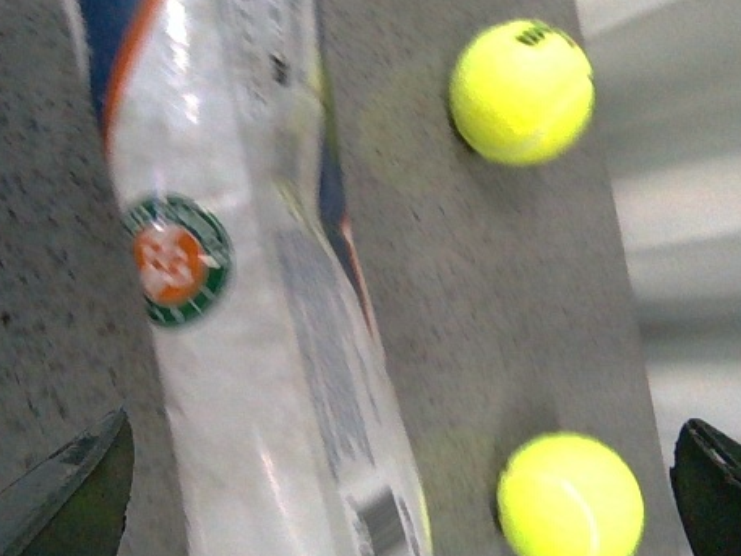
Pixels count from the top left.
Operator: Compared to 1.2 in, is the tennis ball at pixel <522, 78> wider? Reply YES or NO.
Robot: YES
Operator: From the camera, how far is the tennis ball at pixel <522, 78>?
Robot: Looks like 28.4 cm.
